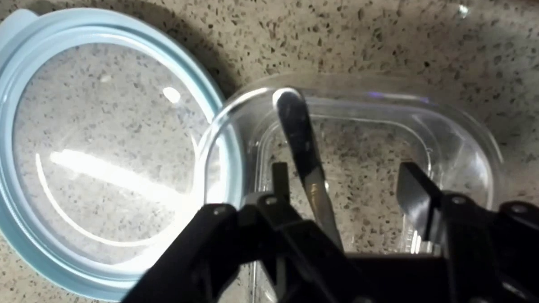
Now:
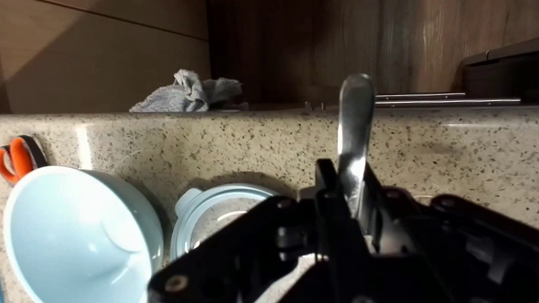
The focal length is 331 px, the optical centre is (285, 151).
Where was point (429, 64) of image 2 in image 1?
hidden
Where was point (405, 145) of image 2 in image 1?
[389, 22]
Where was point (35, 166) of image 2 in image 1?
out of view
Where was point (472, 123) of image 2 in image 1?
[508, 10]
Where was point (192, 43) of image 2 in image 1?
out of view
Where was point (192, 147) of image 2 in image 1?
out of view
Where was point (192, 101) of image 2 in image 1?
out of view
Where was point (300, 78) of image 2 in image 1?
hidden
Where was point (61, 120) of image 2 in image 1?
out of view
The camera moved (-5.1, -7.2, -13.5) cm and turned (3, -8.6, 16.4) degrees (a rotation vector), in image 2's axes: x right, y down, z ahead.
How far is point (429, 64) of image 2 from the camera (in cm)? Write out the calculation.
Match in image 1: hidden, so can't triangulate
Depth ≈ 107.4 cm
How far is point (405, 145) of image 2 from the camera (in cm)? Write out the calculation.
Match in image 1: (389, 22)
Lens distortion: small
Without the rotation = (389, 22) rotated by (-3, 8.6, -16.4) degrees = (402, 4)
Disparity in y = 4 − 145 = -141 px
Pixels from centre = 4 − 151 = -147 px
Depth = (focal length × move down − pixels from centre × move ahead) ÷ disparity = (331 × (-7.2) − (-147) × (-13.5)) ÷ (-141) = (-2383.2 − 1984.5) ÷ (-141) = -4367.7 ÷ (-141) = 31.0 cm
